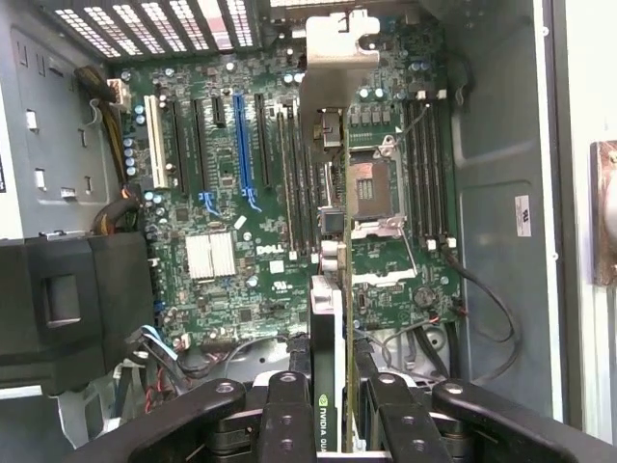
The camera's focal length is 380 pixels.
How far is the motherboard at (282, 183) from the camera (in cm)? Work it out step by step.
Actual size ≈ 30.3 cm
Edges: (144, 196), (452, 168)
Apparent size = √((452 − 144)² + (196 − 168)²) = 309 px
Distance = focal length × actual size ÷ apparent size = 380 × 30.3 ÷ 309 = 37.3 cm
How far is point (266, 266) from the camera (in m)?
0.378
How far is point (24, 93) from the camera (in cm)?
24.2
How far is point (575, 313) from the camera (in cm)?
23.9
